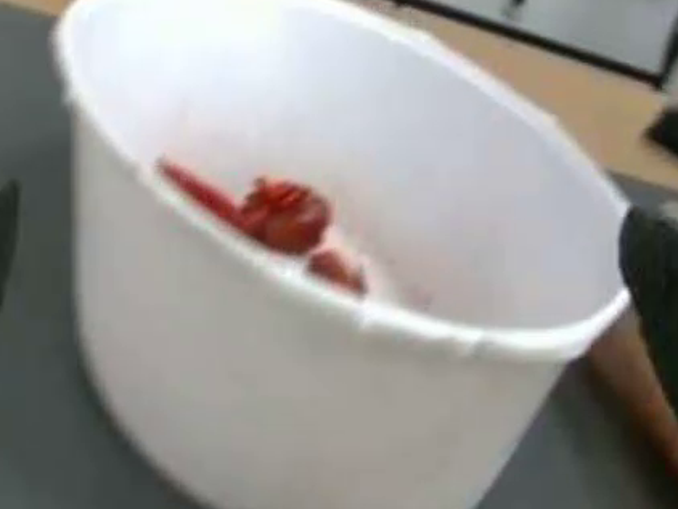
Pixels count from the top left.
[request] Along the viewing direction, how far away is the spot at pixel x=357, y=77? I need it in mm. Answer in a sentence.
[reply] It's about 395 millimeters away.
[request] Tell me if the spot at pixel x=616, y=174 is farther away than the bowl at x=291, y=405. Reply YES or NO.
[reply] YES
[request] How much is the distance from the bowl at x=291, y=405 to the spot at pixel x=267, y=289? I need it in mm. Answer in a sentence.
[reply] My estimate is 33 millimeters.
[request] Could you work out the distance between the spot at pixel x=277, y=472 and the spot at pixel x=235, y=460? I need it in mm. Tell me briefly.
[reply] Somewhere around 14 millimeters.
